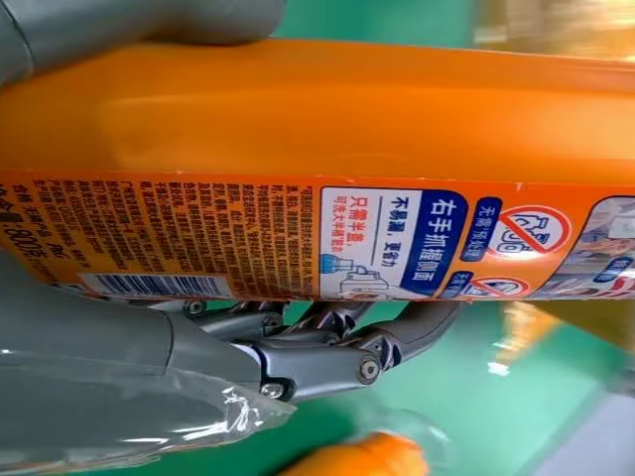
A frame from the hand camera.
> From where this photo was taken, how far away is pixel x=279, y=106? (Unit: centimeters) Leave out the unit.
8.7
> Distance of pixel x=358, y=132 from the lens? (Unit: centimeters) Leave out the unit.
8.8
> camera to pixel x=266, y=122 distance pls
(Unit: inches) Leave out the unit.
3.4
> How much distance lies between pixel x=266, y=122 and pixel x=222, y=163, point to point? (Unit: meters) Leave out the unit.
0.012
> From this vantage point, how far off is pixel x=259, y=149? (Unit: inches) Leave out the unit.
3.5
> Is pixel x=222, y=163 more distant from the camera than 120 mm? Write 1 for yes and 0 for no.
0
